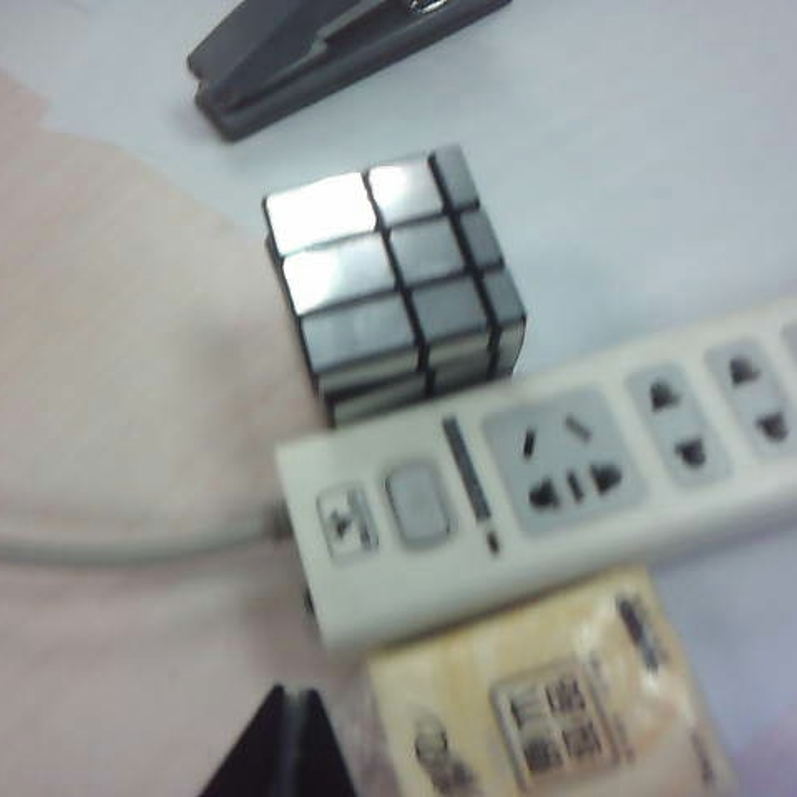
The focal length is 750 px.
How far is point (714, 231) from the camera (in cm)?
26.4
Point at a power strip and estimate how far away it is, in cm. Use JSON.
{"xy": [440, 510], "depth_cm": 19.2}
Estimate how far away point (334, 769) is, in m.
0.080
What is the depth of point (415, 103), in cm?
29.4
